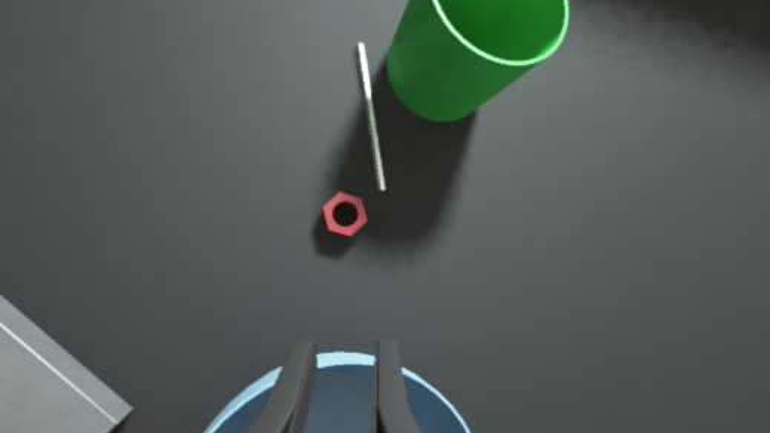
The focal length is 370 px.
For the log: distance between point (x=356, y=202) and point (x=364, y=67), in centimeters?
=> Approximately 7.6 cm.
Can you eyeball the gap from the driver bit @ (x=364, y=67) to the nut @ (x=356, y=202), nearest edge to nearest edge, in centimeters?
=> Approximately 1.2 cm.
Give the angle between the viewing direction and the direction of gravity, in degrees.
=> Approximately 17 deg.
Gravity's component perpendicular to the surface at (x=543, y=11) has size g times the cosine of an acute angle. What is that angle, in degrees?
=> Approximately 90 deg.
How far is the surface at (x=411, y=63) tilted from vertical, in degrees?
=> Approximately 2 deg.
